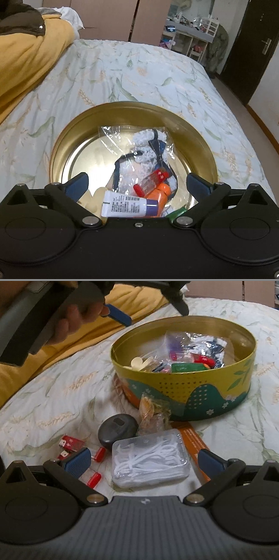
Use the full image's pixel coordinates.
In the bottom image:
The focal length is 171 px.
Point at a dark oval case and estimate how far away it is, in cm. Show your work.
Location: (118, 428)
Edges: (99, 441), (135, 419)
Apparent size = √((135 - 99)² + (441 - 419)²) = 42 px
Physical size ≈ 5.8 cm
Depth = focal length · physical size / apparent size = 171 · 5.8 / 42 = 23.6 cm
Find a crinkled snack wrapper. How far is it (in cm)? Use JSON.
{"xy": [151, 414], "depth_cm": 20.1}
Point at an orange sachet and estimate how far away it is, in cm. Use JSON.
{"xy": [193, 440], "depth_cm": 20.2}
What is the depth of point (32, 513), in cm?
4.1
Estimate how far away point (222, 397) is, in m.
0.212
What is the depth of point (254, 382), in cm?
25.8
